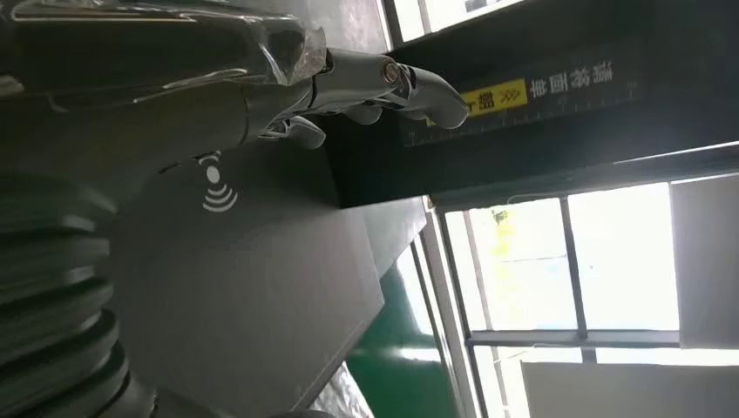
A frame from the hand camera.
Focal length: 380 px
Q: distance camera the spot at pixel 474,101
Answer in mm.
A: About 314 mm.
